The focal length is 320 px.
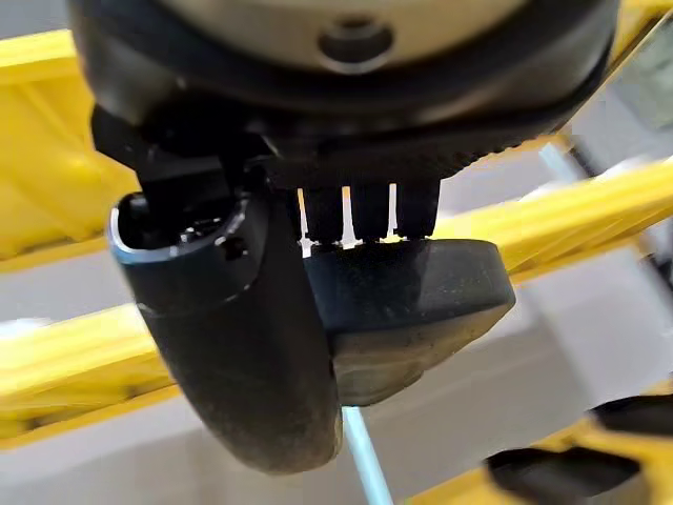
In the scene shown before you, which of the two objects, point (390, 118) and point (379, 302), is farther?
point (379, 302)

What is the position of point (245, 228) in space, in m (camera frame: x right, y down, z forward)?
(-0.017, -0.006, 0.059)

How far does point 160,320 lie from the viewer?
0.064 metres

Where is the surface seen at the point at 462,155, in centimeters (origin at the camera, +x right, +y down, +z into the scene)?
(2.4, -2.1, 6.1)

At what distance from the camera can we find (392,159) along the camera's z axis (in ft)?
0.201

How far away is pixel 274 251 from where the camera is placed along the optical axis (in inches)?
2.56

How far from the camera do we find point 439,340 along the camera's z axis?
0.092 m

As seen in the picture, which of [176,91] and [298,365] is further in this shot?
[298,365]

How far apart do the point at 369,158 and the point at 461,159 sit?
19 millimetres

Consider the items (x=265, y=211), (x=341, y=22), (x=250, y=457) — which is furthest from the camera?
(x=250, y=457)

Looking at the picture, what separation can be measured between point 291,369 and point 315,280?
0.080 ft

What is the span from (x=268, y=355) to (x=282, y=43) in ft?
0.192

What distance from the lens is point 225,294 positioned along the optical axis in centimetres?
6.2

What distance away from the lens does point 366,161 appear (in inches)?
2.43

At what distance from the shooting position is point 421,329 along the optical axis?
0.281 ft

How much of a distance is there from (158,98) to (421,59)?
40mm

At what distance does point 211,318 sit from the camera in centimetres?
6.4

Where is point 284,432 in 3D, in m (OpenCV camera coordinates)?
(-0.014, 0.046, 0.085)

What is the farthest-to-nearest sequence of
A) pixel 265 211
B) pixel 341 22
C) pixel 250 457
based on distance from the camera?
pixel 250 457 > pixel 265 211 > pixel 341 22

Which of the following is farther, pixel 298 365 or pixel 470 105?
pixel 298 365

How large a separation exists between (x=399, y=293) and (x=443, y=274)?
1.6 centimetres

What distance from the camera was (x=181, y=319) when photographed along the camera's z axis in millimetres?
64

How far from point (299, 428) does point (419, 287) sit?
51 millimetres
